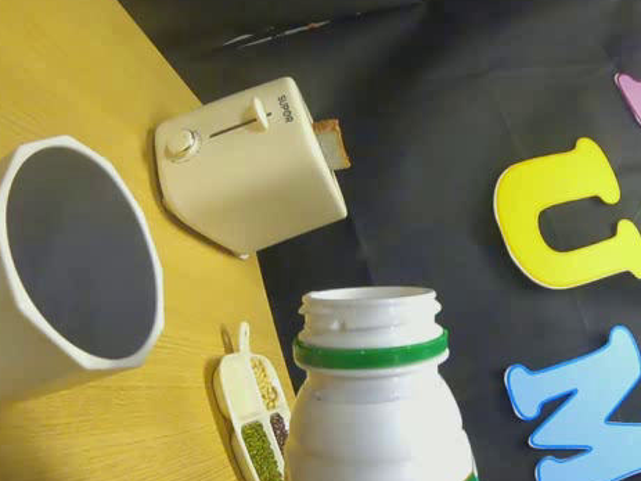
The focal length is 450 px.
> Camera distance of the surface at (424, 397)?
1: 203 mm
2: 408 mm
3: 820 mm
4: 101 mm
4
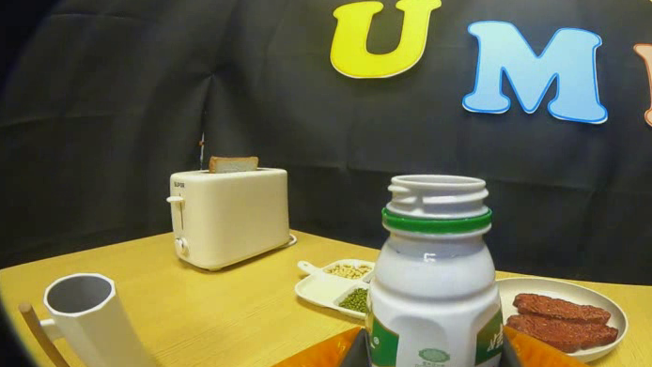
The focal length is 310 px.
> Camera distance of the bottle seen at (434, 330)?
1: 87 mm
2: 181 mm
1
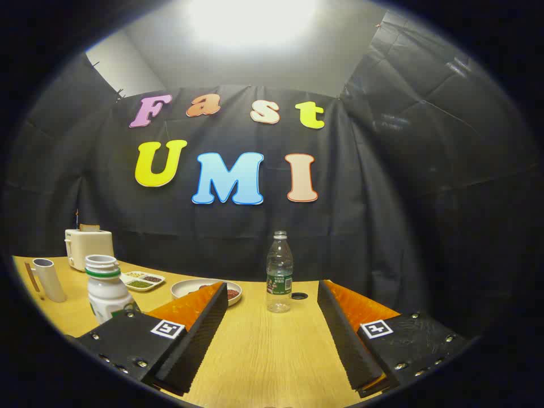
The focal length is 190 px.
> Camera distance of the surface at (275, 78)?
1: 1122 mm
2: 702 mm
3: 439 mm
1
